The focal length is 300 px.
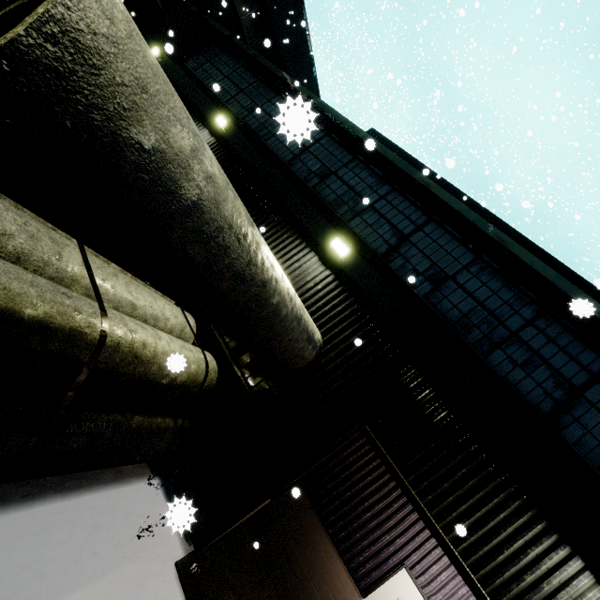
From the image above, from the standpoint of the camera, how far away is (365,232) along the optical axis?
6723mm

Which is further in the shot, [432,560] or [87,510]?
[432,560]

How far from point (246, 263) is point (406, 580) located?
22.9 ft

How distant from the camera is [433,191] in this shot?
6410mm

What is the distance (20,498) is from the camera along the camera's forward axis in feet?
11.0

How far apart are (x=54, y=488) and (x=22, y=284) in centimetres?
273

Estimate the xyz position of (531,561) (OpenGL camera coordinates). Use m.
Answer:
(3.09, -3.49, -4.02)

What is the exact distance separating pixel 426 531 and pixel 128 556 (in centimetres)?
529

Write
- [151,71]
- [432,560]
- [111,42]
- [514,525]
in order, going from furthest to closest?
[432,560], [514,525], [151,71], [111,42]

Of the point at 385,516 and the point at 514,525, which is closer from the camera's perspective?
the point at 514,525

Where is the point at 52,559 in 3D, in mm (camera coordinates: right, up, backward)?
(-2681, -2803, -3244)

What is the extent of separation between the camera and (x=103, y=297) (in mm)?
4215

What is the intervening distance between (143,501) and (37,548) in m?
1.70

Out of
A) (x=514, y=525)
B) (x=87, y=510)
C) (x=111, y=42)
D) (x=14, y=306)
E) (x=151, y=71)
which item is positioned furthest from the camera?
(x=514, y=525)

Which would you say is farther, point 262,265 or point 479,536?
point 479,536

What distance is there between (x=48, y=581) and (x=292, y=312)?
149 inches

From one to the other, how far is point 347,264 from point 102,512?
222 inches

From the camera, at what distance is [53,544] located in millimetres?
3346

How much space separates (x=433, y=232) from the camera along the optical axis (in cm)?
634

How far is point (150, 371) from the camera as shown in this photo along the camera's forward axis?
4.17 m

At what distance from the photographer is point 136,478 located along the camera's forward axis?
4.92 metres

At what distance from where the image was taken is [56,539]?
134 inches

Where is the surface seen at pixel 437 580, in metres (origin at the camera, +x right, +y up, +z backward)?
(2.58, -5.26, -5.62)
